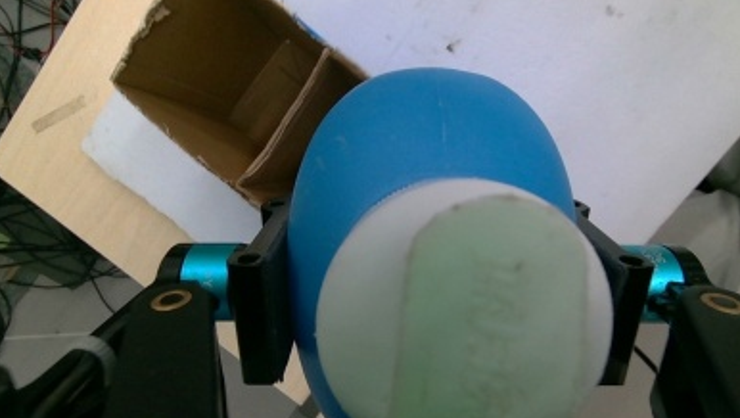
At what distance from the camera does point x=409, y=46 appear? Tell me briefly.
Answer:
Around 387 millimetres.
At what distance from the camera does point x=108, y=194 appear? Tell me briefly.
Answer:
Around 458 millimetres.
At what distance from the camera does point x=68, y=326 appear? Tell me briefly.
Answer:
Around 1201 millimetres.
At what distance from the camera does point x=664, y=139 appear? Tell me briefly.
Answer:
Around 370 millimetres.
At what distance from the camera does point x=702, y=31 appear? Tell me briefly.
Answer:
Around 358 millimetres.
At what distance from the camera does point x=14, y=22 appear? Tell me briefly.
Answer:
Around 1174 millimetres.
